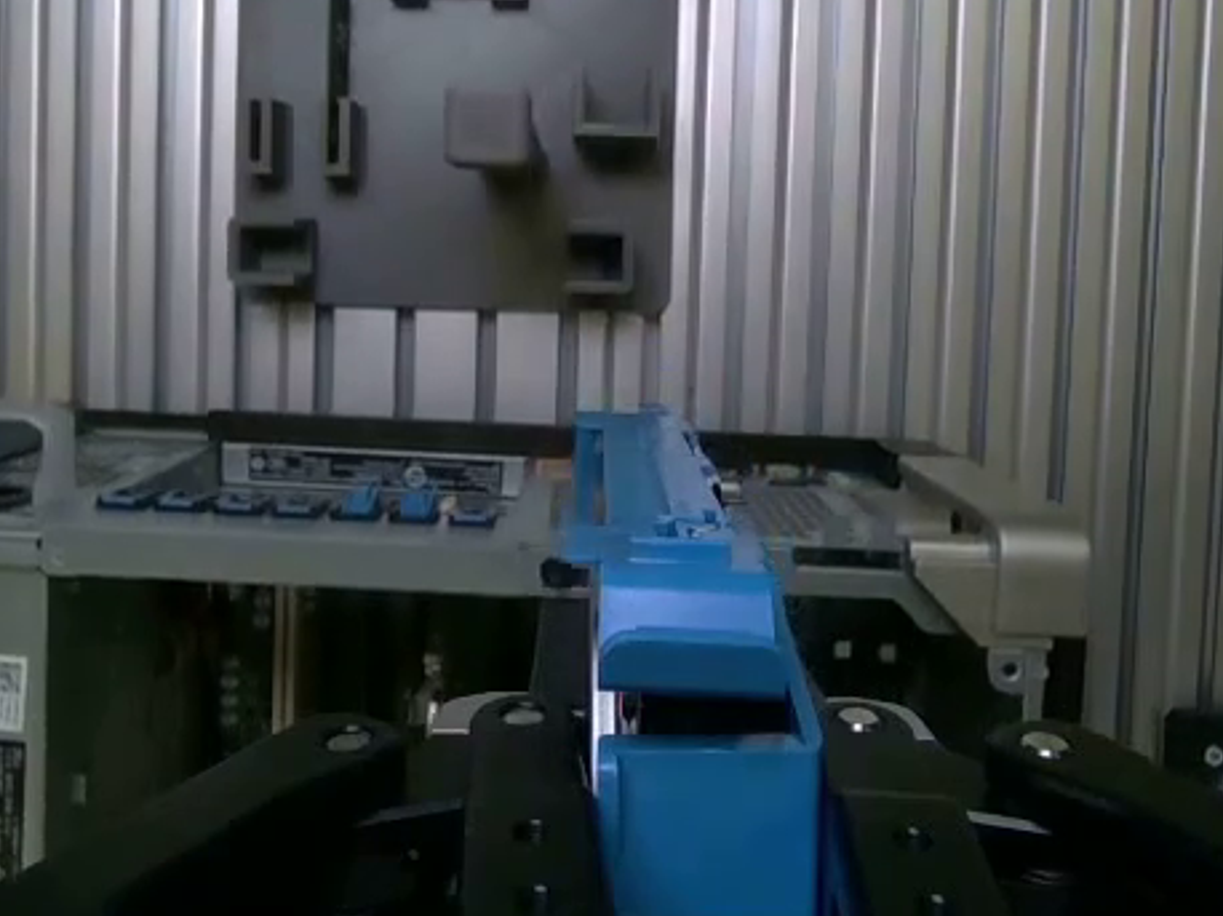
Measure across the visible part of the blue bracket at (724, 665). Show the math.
Real size ~ 2.2 cm
Opposite edges: (597, 682), (796, 657)
Apparent size = sqrt((796 - 597)**2 + (682 - 657)**2) = 201 px
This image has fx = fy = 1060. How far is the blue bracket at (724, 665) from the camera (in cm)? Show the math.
Distance = focal length * real size / apparent size = 1060 * 2.2 / 201 = 11.6 cm
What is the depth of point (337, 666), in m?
0.497
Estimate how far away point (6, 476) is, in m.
0.371
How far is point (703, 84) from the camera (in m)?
0.504
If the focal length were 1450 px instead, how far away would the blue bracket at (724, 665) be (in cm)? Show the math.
Distance = focal length * real size / apparent size = 1450 * 2.2 / 201 = 15.9 cm
